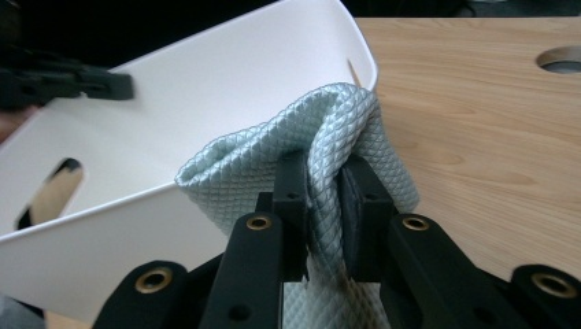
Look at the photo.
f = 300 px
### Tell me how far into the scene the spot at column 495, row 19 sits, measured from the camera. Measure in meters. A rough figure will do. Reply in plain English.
Looks like 0.38 m.

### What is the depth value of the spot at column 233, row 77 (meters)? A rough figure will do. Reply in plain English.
It's 0.27 m away.

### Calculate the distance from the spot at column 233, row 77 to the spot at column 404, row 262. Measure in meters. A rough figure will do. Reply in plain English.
About 0.25 m, straight-line.

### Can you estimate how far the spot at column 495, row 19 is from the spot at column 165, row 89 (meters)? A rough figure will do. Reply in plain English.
Just about 0.41 m.

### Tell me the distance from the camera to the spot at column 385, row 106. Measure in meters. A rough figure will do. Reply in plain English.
The camera is 0.34 m from the spot at column 385, row 106.

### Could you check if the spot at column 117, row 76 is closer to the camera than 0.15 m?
no

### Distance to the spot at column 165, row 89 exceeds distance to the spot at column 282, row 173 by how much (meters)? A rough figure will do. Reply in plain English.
About 0.19 m further away.

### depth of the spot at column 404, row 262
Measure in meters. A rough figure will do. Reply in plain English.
0.06 m from the camera.

